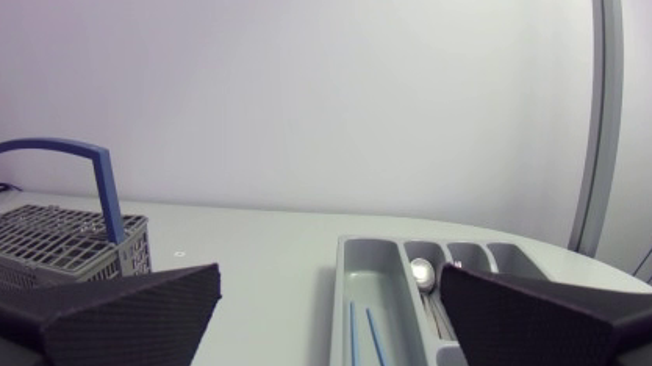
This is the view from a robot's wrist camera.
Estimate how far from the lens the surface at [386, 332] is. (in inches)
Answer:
Approximately 15 inches
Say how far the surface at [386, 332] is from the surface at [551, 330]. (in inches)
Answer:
Approximately 14 inches
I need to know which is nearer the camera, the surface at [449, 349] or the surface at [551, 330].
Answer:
The surface at [551, 330]
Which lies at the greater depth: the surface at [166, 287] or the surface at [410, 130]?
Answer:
The surface at [410, 130]
